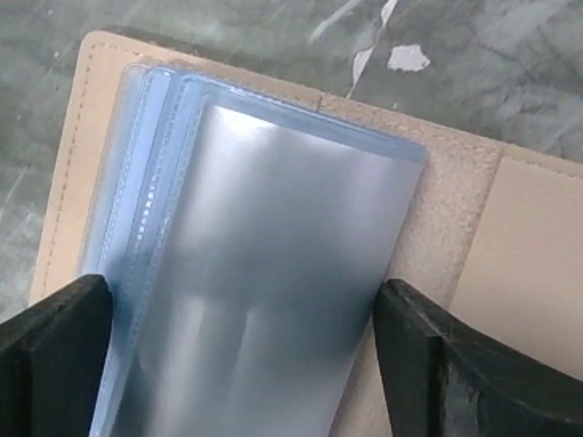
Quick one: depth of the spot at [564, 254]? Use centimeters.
Approximately 14.9 cm.
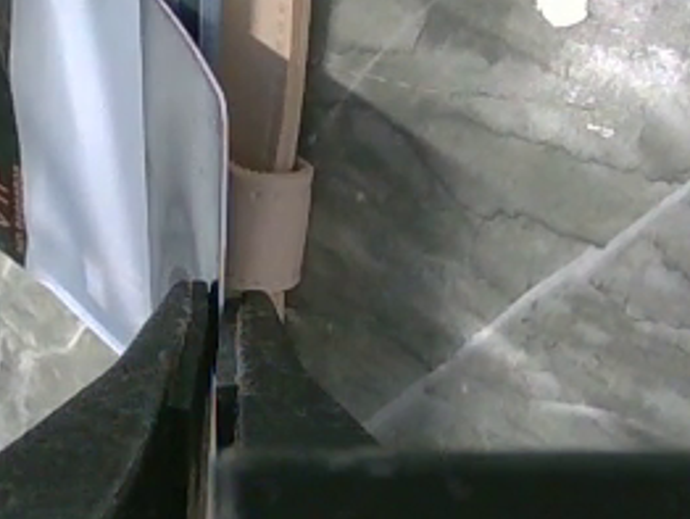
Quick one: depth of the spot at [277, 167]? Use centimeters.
Approximately 16.5 cm.
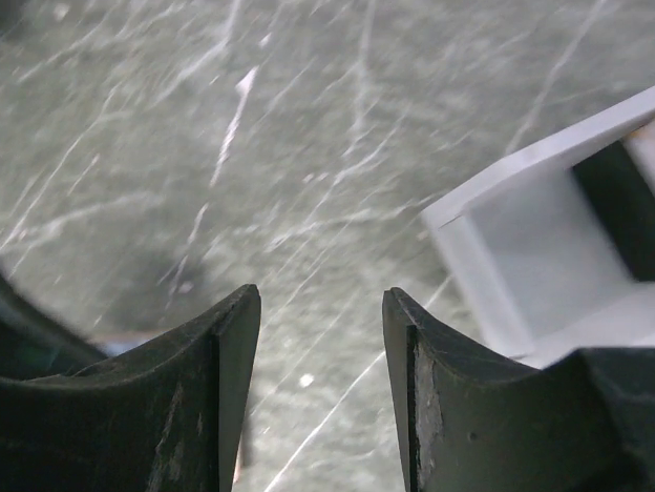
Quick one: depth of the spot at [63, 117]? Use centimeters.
Approximately 33.8 cm.
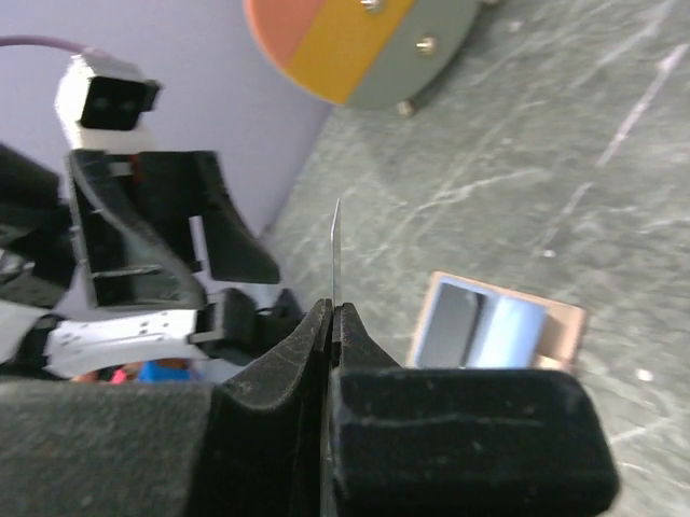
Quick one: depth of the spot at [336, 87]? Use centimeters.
Approximately 48.3 cm.
